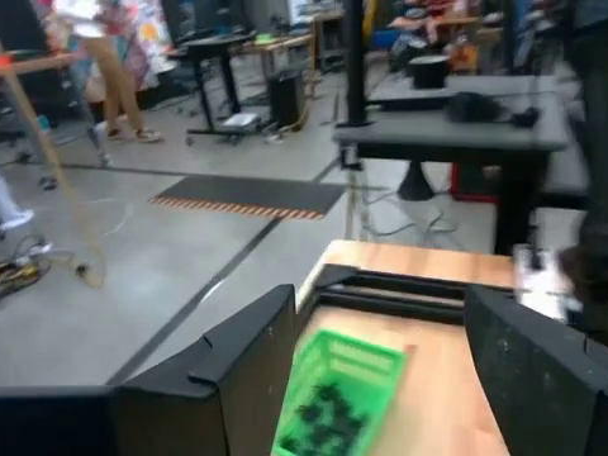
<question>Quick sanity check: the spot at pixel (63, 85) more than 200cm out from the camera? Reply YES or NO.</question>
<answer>YES</answer>
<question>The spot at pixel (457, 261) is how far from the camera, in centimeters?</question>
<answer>65cm</answer>
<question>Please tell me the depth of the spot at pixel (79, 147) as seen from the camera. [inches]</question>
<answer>186in</answer>
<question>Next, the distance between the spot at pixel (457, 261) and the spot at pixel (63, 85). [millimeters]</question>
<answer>4505mm</answer>
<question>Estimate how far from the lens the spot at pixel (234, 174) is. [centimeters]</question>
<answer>353cm</answer>
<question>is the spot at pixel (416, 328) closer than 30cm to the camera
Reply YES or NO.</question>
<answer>NO</answer>
